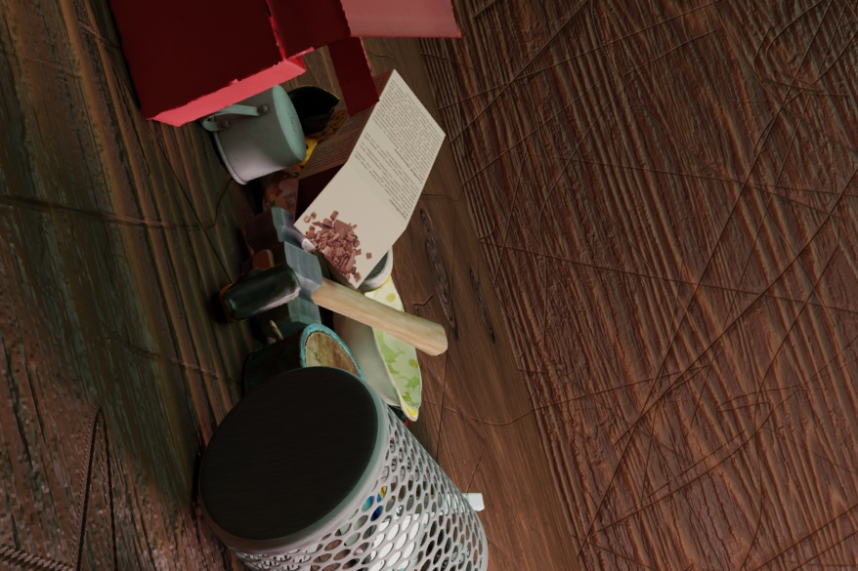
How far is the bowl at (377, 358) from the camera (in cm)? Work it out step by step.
Edge pixels: (349, 319), (412, 422)
Physical span ≈ 14.5 cm
Span in pixels = sqrt((412 - 349)^2 + (422 - 319)^2) = 121 px
Focal length ≈ 900 px
Distance = focal length * physical span / span in pixels = 900 * 14.5 / 121 = 107.9 cm
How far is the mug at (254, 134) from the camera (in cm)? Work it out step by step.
Edge pixels: (219, 155), (299, 119)
Physical span ≈ 8.5 cm
Span in pixels = sqrt((299 - 219)^2 + (155 - 119)^2) = 88 px
Distance = focal length * physical span / span in pixels = 900 * 8.5 / 88 = 86.9 cm
